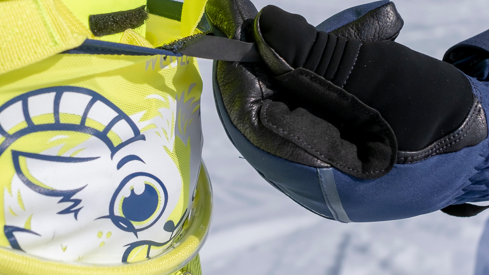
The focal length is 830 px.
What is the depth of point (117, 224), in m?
0.516
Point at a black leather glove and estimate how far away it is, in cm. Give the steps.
Position in the image: (340, 91)
Edge pixels: (218, 63), (485, 133)
Span in pixels = sqrt((485 - 218)^2 + (133 - 63)^2) = 276 px
Real span ≈ 19.0 cm
Depth = focal length * real span / span in pixels = 830 * 19.0 / 276 = 57.1 cm
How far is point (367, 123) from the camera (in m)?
0.566
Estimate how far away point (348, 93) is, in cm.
56.0
